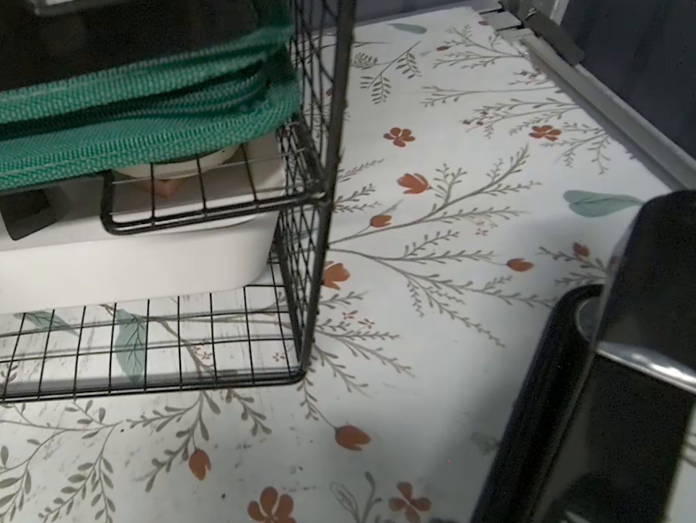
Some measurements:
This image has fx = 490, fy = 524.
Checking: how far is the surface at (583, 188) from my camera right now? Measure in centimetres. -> 29.1
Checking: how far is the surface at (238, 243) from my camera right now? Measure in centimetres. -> 19.8
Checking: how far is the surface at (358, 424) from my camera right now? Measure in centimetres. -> 19.3
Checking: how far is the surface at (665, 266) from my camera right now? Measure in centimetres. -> 17.4
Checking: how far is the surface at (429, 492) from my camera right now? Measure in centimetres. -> 18.1
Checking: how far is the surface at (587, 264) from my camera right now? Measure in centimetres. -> 25.6
